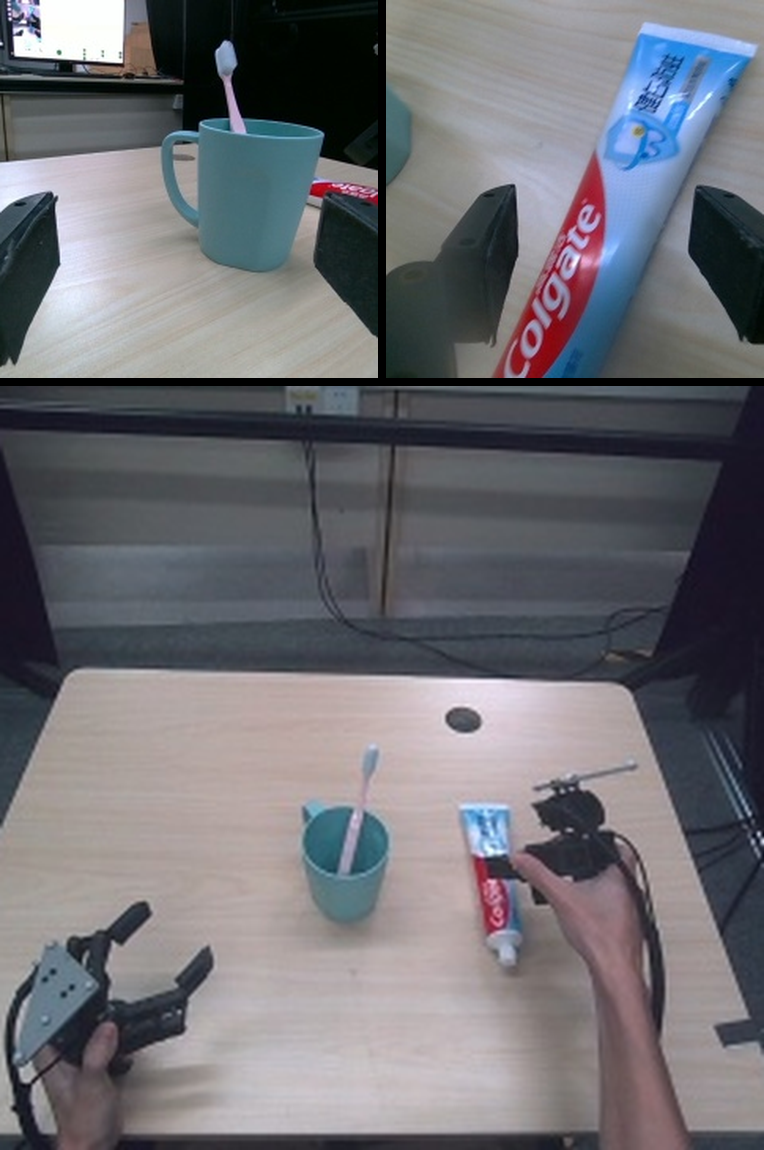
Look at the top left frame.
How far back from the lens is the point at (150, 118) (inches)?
about 71.9 in
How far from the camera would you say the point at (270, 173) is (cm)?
about 22.5 cm
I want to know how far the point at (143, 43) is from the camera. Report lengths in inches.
about 136.6 in
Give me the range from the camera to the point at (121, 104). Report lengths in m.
about 1.688 m
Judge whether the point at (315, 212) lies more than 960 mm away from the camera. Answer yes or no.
no
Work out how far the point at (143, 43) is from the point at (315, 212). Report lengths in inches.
about 137.3 in
